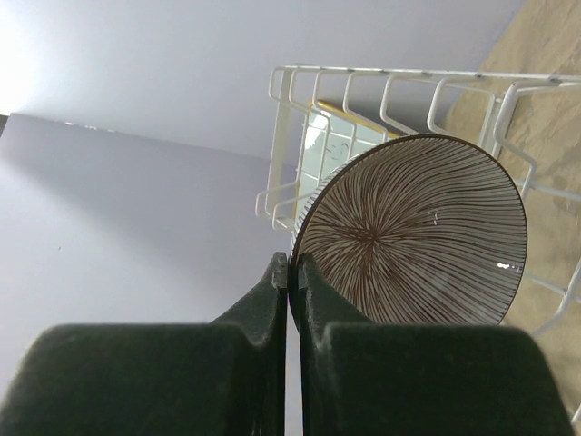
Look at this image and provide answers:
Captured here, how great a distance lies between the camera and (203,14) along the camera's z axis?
432 mm

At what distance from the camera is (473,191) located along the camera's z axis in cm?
16.0

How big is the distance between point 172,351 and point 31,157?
101.1 centimetres

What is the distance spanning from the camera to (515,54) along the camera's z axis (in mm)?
315

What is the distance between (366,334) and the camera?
0.03 meters

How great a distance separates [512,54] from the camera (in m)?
0.32

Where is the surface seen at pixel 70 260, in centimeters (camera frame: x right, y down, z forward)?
(-49.1, 8.1, 76.5)

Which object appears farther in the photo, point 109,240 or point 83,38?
point 109,240

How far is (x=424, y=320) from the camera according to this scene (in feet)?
0.57

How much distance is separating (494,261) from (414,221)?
0.04 metres

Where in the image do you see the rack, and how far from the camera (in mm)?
(362, 85), 503 mm

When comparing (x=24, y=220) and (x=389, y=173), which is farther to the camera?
(x=24, y=220)

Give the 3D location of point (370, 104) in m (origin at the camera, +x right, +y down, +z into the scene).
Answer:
(0.111, -0.176, 0.530)

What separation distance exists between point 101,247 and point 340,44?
0.64 meters

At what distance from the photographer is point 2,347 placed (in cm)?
72.8

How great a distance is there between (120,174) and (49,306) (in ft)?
1.04

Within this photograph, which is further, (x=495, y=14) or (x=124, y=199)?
(x=124, y=199)

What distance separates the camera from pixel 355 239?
16.6 centimetres
